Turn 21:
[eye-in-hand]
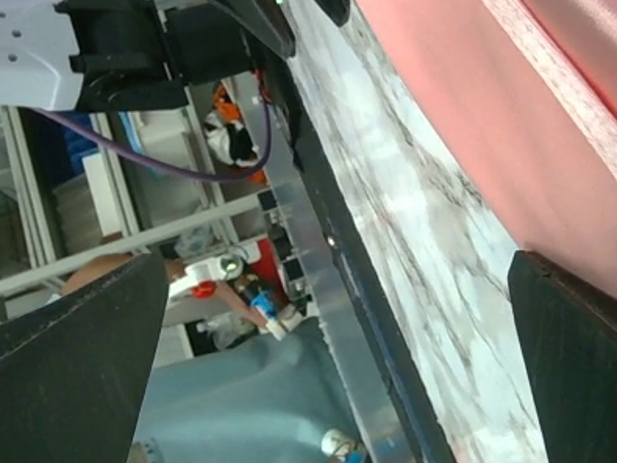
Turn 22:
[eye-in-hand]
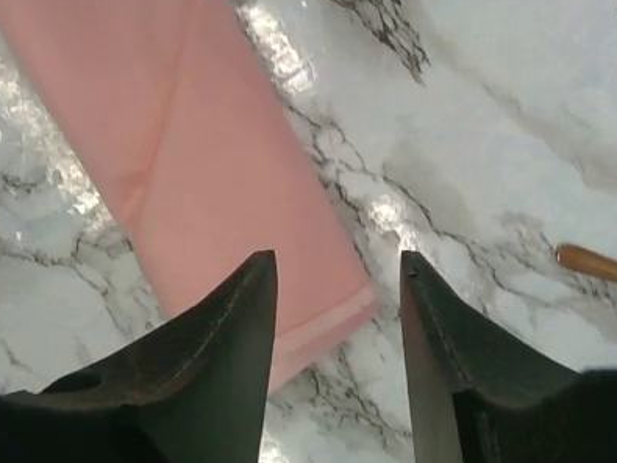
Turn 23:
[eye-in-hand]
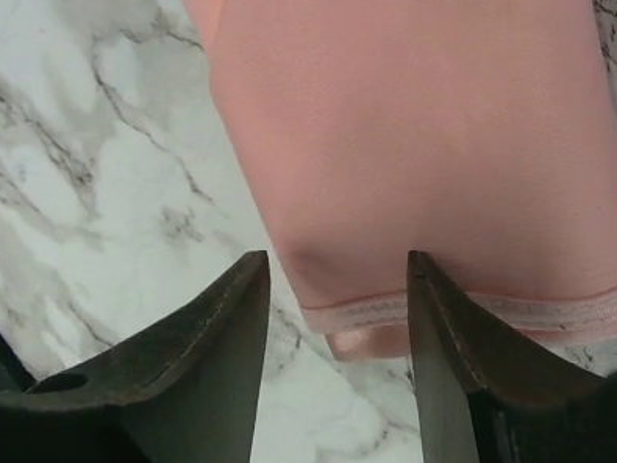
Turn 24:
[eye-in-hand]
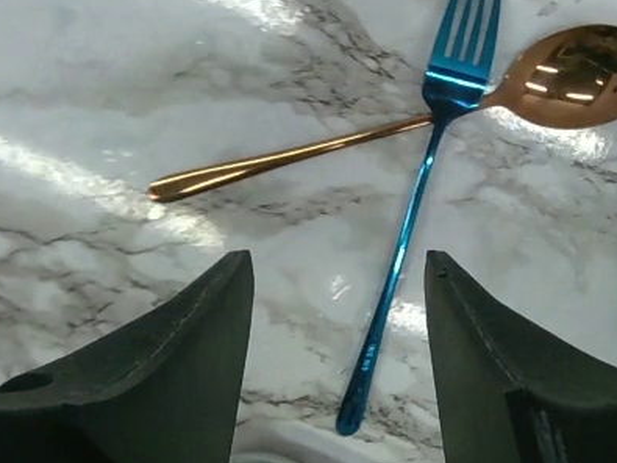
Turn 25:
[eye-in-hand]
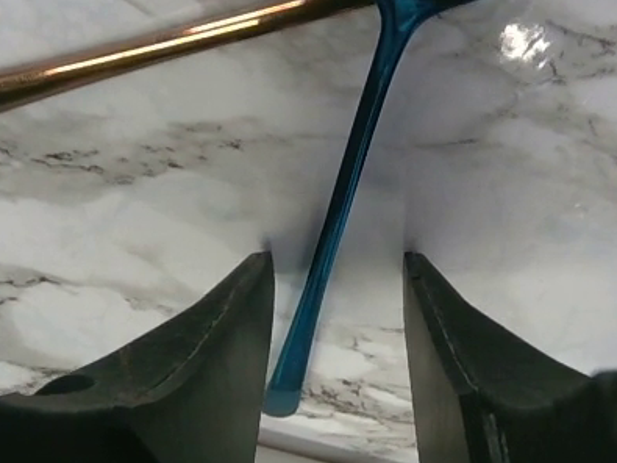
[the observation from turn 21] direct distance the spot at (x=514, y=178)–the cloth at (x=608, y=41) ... 5.3 centimeters.
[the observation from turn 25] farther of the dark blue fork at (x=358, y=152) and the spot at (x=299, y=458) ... The spot at (x=299, y=458).
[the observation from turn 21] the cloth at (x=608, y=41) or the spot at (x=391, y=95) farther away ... The spot at (x=391, y=95).
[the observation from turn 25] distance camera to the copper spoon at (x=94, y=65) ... 11.8 centimeters.
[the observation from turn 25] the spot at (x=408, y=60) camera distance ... 10.9 centimeters.
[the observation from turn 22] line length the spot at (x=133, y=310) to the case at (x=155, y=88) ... 10.0 centimeters.
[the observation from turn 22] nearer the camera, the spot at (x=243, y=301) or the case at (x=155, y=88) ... The spot at (x=243, y=301).
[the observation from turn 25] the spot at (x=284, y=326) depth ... 17.6 centimeters.
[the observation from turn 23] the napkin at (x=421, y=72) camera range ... 12.4 centimeters.
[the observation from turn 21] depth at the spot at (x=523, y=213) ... 13.7 centimeters.
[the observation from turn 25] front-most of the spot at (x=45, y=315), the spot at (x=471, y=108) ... The spot at (x=471, y=108).
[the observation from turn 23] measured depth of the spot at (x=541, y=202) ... 12.4 centimeters.
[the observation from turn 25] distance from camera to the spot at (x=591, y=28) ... 10.0 centimeters.
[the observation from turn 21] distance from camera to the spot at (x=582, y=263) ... 11.8 centimeters.
